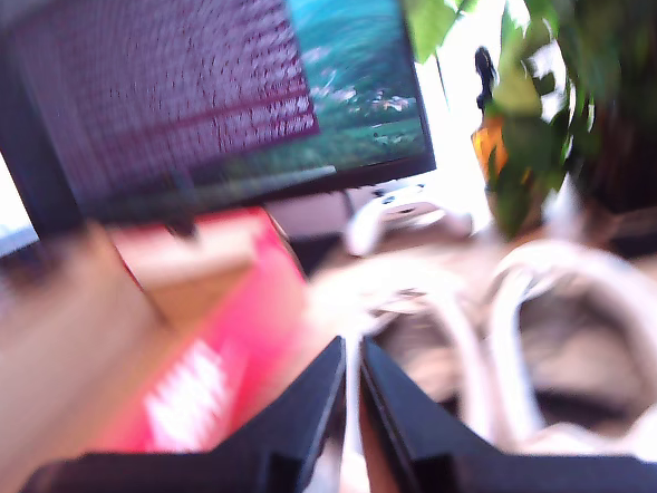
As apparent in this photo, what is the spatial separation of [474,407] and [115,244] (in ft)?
1.498

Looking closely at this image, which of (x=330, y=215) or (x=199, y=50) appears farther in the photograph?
(x=330, y=215)

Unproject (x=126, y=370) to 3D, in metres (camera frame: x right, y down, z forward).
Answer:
(-0.213, 0.131, 0.546)

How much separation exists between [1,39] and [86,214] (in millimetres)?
215

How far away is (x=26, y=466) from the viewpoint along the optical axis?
449 millimetres

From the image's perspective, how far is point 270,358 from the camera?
0.435 meters

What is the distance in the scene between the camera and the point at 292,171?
0.500m

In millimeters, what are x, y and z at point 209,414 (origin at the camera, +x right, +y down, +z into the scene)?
(-83, 117, 358)

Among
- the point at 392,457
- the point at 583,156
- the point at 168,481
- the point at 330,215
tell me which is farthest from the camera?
the point at 330,215

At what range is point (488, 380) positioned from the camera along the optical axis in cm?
23.5

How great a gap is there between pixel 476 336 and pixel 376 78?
0.263m

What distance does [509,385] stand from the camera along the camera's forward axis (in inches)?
8.99

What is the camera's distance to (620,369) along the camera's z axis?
248 mm

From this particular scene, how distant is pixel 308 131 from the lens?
18.80 inches

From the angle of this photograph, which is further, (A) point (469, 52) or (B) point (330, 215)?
(B) point (330, 215)

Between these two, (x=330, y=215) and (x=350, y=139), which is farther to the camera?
(x=330, y=215)

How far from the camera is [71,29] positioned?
539 mm

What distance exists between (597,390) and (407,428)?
204 mm

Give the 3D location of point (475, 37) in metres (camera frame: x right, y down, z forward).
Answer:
(0.142, -0.202, 0.485)

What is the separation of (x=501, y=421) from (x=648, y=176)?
330mm

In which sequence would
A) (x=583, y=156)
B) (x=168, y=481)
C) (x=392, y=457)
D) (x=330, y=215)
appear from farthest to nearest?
(x=330, y=215) → (x=583, y=156) → (x=392, y=457) → (x=168, y=481)

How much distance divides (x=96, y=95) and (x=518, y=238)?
475 millimetres

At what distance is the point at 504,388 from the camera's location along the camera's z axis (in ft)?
0.757
